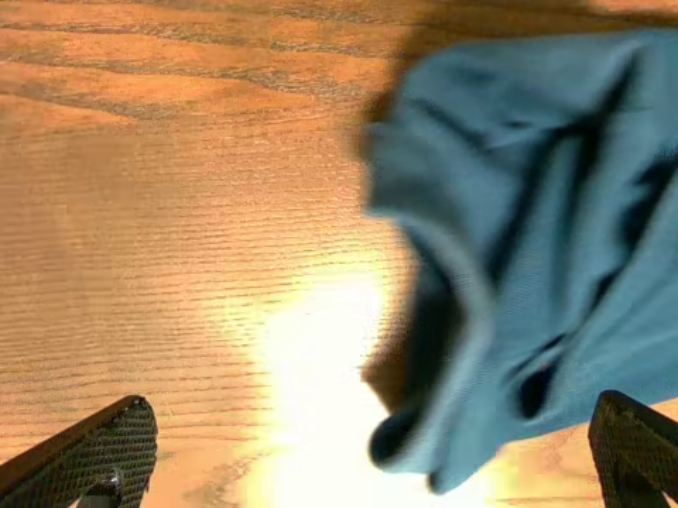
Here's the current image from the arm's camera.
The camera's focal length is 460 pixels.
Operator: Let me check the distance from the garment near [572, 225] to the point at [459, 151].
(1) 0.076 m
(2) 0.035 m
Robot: 1
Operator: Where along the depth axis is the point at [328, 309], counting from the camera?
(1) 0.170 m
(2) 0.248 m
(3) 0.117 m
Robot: 2
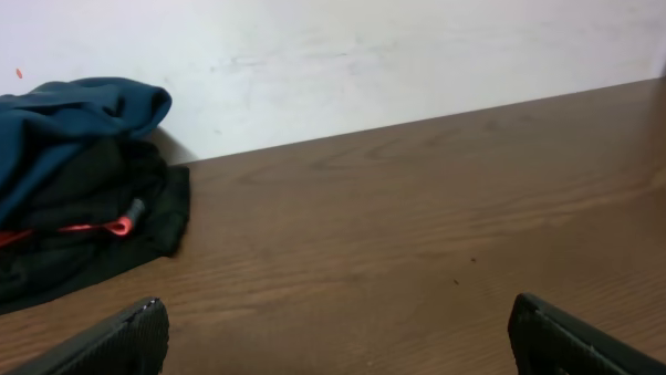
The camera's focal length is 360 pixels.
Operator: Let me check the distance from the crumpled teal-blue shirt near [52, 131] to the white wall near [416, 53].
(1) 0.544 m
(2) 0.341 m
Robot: 1
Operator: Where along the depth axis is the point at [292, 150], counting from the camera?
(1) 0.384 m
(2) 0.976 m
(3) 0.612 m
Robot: 3
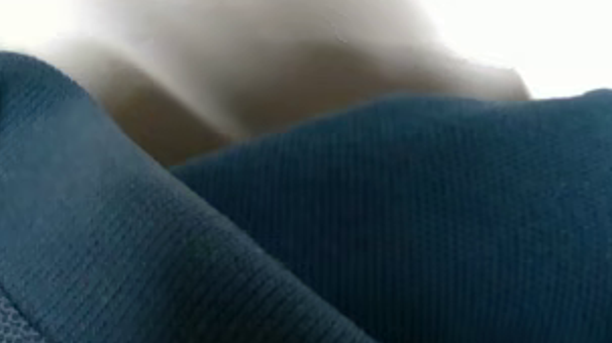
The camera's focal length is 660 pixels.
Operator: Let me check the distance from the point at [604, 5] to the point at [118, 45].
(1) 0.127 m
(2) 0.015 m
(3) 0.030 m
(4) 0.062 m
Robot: 1
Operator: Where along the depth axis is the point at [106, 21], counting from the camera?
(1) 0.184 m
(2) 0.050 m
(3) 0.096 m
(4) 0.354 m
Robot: 1
